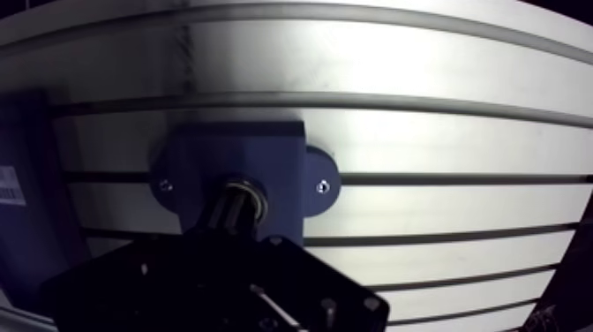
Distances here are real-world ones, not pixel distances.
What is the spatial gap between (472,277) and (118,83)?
311 millimetres

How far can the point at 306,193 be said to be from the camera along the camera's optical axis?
0.201 meters

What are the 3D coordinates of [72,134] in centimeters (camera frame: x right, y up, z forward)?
(-14.9, 2.8, 19.3)

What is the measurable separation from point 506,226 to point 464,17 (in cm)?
16.5

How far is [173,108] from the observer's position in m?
0.189

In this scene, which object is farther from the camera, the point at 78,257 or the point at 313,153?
the point at 78,257

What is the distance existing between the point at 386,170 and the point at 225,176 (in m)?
0.098

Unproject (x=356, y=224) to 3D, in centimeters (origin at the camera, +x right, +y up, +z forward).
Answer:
(4.3, -3.3, 22.5)

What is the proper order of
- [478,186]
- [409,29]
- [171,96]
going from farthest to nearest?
1. [478,186]
2. [171,96]
3. [409,29]

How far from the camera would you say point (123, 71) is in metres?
0.175

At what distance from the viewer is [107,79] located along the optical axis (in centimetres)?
17.7

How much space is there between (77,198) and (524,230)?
36.2 centimetres

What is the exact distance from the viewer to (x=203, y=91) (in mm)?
182

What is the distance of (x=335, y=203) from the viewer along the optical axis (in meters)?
0.217

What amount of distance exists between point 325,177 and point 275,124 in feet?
0.138

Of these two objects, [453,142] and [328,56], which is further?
[453,142]

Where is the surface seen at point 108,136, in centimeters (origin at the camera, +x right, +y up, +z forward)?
(-11.9, 2.5, 19.4)

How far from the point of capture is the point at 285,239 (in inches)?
5.03

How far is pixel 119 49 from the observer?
169mm

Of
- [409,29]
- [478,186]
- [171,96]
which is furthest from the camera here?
[478,186]

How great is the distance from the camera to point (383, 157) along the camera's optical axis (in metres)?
0.202

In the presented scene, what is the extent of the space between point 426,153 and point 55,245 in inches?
11.64

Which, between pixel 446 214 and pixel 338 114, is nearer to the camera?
pixel 338 114
